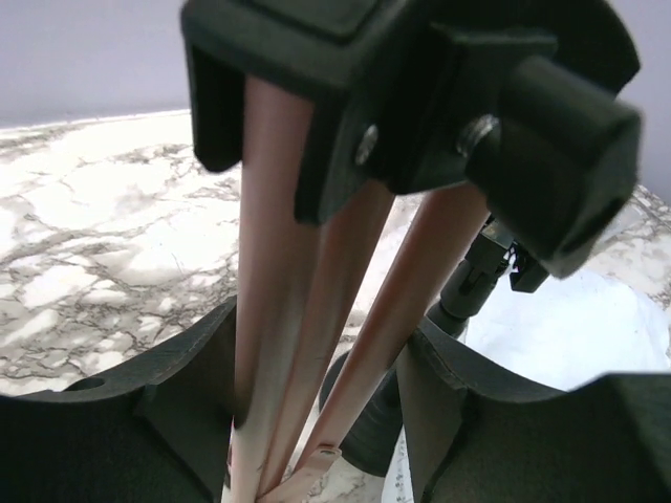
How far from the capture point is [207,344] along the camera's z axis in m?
0.10

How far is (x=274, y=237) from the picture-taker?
6.5 cm

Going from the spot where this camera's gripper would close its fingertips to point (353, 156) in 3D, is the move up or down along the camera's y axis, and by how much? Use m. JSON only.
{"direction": "up", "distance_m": 0.031}

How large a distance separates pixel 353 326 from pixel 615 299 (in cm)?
30.0

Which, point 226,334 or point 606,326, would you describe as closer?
point 226,334

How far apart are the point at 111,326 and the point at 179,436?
0.31 meters

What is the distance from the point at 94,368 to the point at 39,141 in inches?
12.55

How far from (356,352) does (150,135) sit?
1.692 feet

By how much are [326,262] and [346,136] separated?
0.03 metres

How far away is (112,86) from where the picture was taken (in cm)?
52.7

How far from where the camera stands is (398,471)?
281mm

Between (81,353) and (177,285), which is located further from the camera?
(177,285)

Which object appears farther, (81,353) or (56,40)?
(56,40)

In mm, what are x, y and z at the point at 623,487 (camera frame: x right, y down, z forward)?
(24, 20, 35)

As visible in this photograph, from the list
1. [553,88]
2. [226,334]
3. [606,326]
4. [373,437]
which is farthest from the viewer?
[606,326]

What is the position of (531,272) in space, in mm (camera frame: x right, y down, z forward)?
(81, 7, 172)

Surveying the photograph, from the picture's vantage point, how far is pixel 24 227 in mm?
399

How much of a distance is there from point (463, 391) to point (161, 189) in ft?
1.54

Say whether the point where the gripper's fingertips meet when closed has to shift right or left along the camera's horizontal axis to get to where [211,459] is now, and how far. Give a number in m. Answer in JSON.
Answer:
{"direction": "left", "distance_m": 0.026}

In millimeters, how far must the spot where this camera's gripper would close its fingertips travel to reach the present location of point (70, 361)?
279

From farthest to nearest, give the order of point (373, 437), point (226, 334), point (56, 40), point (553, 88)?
1. point (56, 40)
2. point (373, 437)
3. point (226, 334)
4. point (553, 88)

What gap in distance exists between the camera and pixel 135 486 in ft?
0.23

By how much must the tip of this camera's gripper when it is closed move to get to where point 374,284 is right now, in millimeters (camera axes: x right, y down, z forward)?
(45, 11, 286)

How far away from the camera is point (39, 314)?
1.128 ft

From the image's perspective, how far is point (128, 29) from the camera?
489 mm

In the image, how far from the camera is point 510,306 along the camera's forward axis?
446 mm

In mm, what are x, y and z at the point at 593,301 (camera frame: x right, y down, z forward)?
(285, 50, 455)
